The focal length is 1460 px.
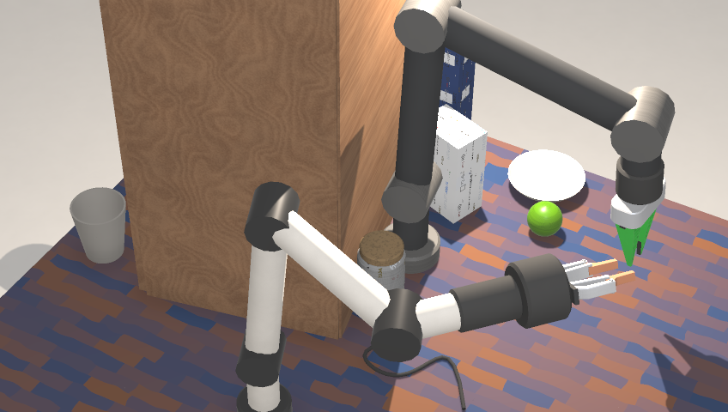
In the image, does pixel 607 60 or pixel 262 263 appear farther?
pixel 607 60

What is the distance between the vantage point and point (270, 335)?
192.8cm

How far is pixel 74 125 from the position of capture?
11.820 feet

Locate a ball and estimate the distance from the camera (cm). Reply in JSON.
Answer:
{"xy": [544, 218], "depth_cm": 230.8}

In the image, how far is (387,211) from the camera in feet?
7.265

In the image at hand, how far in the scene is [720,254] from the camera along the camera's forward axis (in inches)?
91.31

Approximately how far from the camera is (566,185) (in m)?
2.431

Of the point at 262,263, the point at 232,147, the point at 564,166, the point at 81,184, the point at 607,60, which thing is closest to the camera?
the point at 262,263

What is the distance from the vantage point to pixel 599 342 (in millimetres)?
2179

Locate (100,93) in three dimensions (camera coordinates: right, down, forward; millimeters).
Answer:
(-666, -283, 3696)

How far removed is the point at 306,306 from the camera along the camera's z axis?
7.061 feet

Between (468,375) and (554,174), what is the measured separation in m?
0.471

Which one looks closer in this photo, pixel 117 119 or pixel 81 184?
pixel 117 119

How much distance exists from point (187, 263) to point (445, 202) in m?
0.445

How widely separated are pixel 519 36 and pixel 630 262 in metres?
1.834

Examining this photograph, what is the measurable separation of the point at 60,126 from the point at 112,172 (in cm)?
22.9

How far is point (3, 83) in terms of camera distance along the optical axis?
372.5cm

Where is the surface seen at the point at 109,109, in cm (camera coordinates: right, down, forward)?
(-63.6, -24.1, 365.1)
